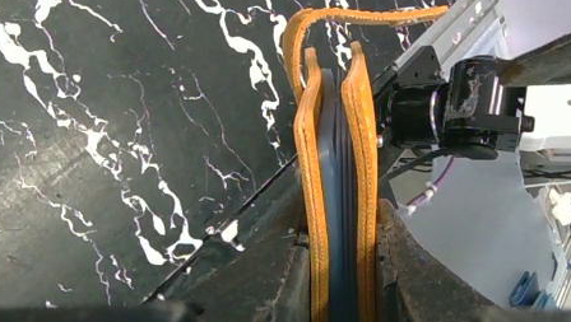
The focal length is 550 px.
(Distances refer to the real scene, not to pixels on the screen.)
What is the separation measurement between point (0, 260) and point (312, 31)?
29.6cm

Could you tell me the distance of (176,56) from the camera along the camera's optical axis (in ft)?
1.300

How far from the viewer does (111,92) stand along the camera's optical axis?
36.5 centimetres

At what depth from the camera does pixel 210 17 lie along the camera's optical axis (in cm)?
41.4

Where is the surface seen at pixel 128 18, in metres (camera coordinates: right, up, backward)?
(-0.102, 0.094, -0.371)

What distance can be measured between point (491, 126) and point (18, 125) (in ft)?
1.134

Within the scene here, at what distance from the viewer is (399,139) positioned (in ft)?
1.799

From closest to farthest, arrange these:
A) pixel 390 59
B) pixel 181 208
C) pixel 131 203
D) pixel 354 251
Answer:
pixel 354 251, pixel 131 203, pixel 181 208, pixel 390 59

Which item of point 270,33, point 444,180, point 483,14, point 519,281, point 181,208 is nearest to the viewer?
point 181,208

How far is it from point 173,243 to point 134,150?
72 mm

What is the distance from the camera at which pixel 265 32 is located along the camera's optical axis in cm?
45.1

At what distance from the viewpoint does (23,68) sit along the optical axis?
1.083 feet

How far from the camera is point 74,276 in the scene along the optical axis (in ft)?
1.160

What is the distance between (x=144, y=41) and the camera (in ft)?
1.246

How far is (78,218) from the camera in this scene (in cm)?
35.4

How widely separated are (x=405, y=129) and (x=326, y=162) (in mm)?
442

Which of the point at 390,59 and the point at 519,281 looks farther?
the point at 519,281

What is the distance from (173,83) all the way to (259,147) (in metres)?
0.090

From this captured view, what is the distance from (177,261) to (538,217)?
64.0 cm

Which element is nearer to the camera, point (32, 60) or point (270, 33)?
point (32, 60)

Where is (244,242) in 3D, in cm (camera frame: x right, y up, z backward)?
(-3.1, -6.4, -44.5)

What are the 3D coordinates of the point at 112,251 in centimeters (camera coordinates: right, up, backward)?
(-10.8, -5.7, -36.9)
